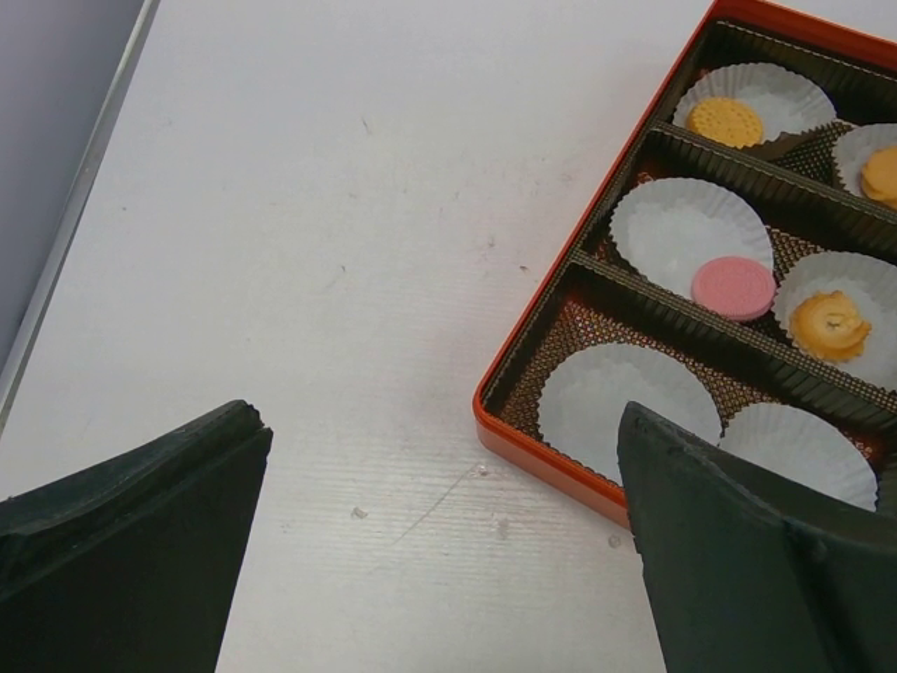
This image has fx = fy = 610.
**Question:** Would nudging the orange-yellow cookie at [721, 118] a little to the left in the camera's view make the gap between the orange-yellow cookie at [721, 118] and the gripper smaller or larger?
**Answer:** smaller

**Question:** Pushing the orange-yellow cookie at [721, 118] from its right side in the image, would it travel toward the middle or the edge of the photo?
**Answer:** the middle

